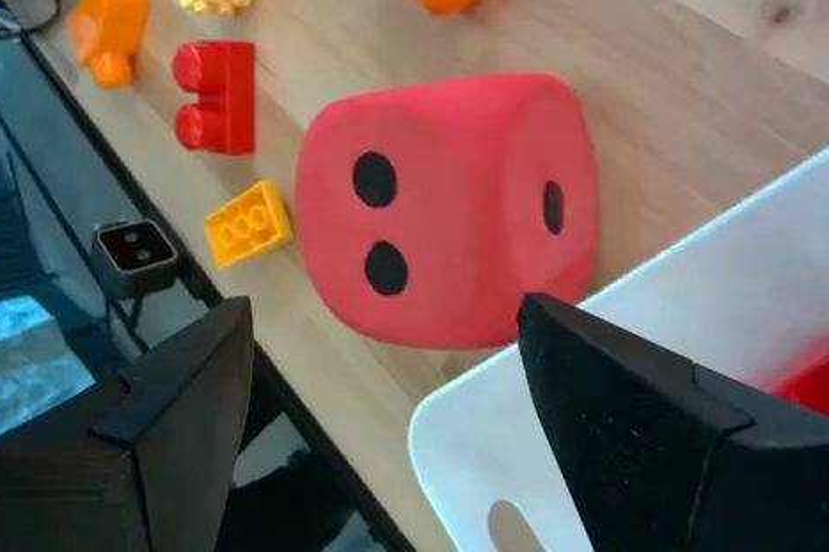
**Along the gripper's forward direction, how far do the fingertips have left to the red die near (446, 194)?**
6 cm or so.

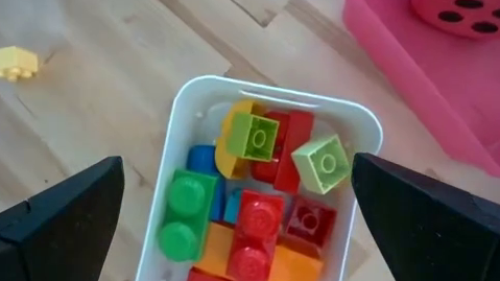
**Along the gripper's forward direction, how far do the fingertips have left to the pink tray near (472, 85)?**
18 cm or so.

